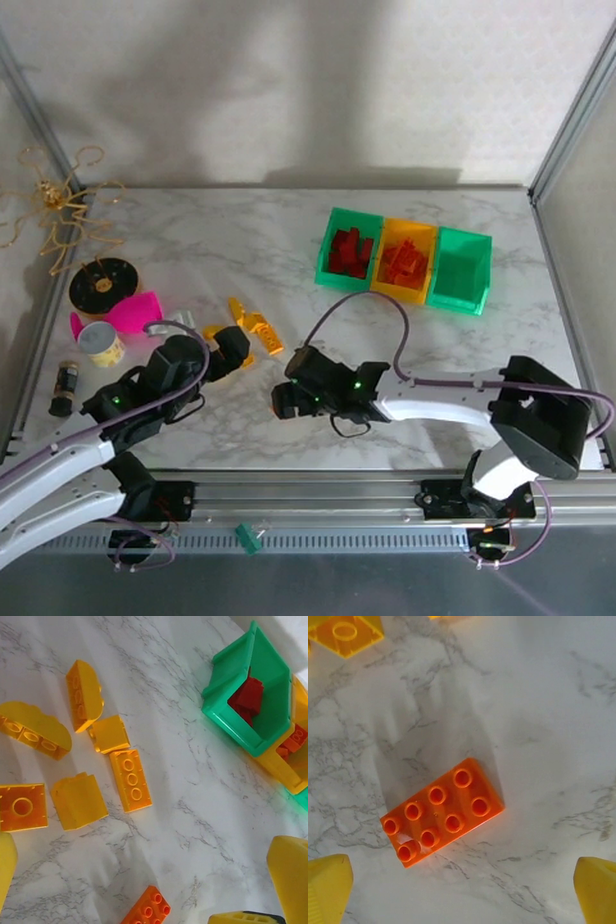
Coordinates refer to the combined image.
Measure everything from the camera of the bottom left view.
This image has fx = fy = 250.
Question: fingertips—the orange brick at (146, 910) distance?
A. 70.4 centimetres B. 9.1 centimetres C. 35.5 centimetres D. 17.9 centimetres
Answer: D

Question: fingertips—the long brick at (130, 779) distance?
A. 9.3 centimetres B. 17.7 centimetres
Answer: B

